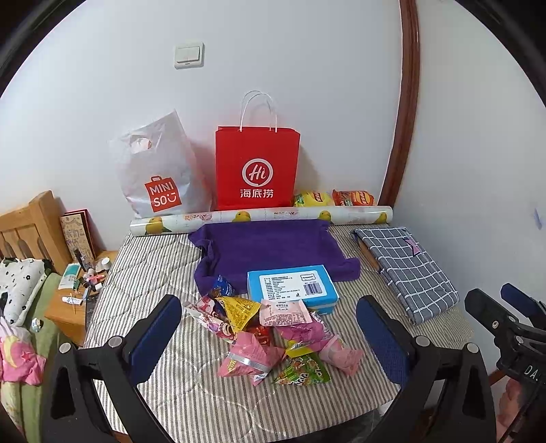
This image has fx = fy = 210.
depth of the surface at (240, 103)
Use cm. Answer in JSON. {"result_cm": 54.7}
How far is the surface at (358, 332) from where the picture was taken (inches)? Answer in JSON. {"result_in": 13.9}
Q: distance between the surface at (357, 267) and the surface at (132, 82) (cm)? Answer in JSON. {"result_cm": 85.0}
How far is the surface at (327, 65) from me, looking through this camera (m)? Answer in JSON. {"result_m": 0.504}
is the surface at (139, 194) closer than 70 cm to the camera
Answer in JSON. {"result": true}
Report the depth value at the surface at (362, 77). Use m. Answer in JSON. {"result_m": 0.535}
